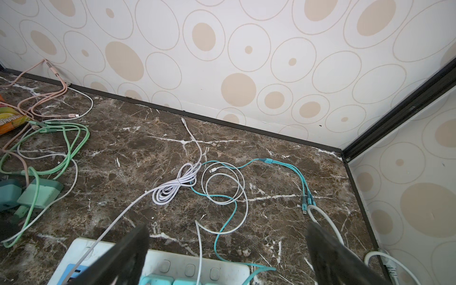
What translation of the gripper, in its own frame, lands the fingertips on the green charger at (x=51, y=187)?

In the gripper's own frame, the offset from the fingertips to the green charger at (x=51, y=187) is 33.5 cm to the left, 12.4 cm down and 17.7 cm forward.

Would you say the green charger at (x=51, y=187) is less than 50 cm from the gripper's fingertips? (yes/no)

Yes

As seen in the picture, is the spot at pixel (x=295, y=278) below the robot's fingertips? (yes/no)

Yes.

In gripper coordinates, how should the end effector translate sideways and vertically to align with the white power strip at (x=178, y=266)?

It's 8.1 cm to the left and 20.7 cm down in the gripper's frame.

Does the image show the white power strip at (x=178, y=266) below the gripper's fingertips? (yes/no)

Yes.

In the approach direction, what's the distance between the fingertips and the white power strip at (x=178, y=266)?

Around 8.8 cm forward.

